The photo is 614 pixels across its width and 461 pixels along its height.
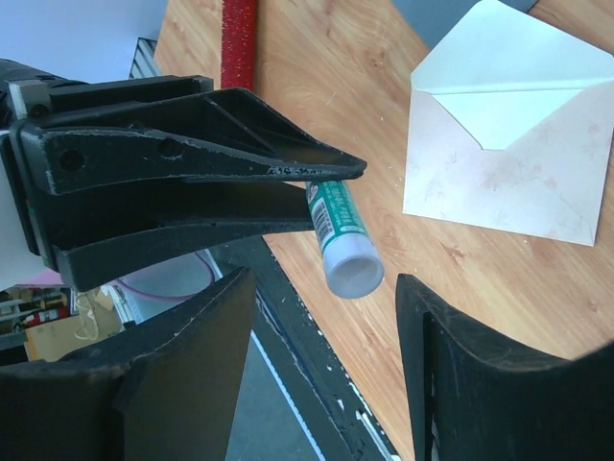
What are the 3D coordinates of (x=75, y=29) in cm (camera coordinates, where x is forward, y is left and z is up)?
(69.4, 37.5, 32.7)

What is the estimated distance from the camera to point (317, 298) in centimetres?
49.5

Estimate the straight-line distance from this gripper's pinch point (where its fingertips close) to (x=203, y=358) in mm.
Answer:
62

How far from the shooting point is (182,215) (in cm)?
18.3

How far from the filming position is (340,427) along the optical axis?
0.493 meters

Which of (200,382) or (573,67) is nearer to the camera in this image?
(200,382)

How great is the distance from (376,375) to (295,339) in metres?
0.133

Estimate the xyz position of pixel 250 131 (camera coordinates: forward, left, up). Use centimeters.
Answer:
(18.5, 2.4, 4.4)

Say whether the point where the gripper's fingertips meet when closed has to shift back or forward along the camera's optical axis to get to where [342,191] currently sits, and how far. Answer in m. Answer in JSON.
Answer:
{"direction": "forward", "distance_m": 0.019}

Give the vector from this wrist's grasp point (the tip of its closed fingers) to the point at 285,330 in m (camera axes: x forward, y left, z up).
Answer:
(0.399, 0.034, -0.115)

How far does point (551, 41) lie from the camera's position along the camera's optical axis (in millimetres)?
275

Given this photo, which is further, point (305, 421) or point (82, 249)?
point (305, 421)

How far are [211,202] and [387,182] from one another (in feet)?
0.790

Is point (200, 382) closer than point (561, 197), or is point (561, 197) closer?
point (200, 382)

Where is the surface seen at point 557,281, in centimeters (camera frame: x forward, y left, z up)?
(29.3, -18.8, -3.8)

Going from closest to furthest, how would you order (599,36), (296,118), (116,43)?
(599,36), (296,118), (116,43)

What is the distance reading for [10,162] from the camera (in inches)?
5.98

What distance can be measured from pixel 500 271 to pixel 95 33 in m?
0.735

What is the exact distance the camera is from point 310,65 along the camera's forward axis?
454 mm

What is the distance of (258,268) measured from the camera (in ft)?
1.890

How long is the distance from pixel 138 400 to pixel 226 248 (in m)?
0.567

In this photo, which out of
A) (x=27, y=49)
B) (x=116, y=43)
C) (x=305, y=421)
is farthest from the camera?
(x=116, y=43)

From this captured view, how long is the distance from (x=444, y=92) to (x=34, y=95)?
29.5 centimetres

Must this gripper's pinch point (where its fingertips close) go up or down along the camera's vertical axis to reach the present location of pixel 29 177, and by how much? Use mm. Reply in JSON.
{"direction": "up", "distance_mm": 35}

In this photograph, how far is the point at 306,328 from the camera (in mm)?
516

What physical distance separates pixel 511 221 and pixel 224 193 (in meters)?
0.229

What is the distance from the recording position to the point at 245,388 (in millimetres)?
638
